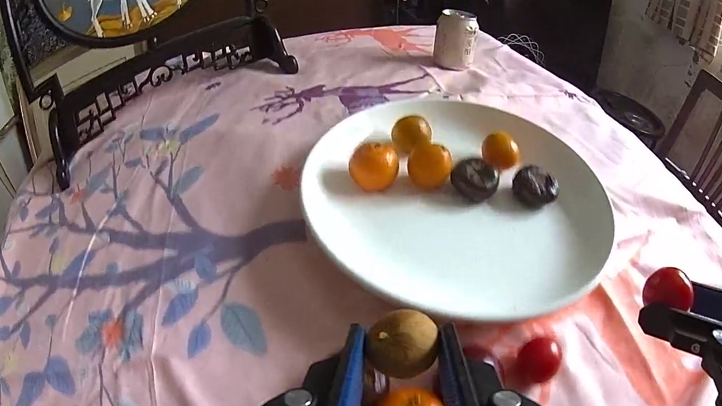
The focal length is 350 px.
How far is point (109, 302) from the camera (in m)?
0.205
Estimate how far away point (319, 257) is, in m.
0.247
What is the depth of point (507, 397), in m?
0.074
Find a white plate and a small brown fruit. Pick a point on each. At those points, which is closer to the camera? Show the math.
White plate: pixel (458, 275), depth ≈ 23.9 cm
Small brown fruit: pixel (402, 342), depth ≈ 11.0 cm
Compare the depths: 11.0 < 23.9
Closer: small brown fruit
